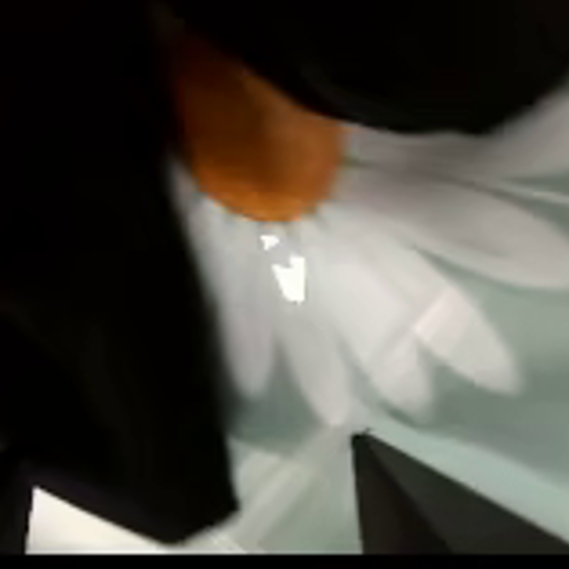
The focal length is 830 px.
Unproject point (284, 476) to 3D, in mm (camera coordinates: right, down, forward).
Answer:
(0, 49, 212)

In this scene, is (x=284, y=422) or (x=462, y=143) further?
(x=284, y=422)

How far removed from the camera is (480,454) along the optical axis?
17.3 cm

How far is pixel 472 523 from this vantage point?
14.7 centimetres

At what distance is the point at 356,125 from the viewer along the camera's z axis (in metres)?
0.153

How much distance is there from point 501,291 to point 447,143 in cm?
2.9

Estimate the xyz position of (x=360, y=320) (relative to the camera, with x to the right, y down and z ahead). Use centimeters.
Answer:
(1.5, 0.7, 17.4)

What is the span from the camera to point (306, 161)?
158mm

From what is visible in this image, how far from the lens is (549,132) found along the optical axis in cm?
13.4

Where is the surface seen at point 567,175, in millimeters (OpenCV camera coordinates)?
(44, -17, 136)

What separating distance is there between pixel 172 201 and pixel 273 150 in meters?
0.037

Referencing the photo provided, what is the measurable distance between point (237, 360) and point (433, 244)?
0.213 ft

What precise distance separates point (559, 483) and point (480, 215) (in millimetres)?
56

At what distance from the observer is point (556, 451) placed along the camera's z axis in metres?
0.163

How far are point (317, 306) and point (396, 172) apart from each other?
38 millimetres

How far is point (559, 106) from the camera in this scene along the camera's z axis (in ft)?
0.432

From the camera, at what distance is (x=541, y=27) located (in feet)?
0.412

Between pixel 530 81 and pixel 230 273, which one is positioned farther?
pixel 230 273

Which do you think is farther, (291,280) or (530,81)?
(291,280)

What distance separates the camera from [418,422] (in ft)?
0.586

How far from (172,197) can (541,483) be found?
97 mm
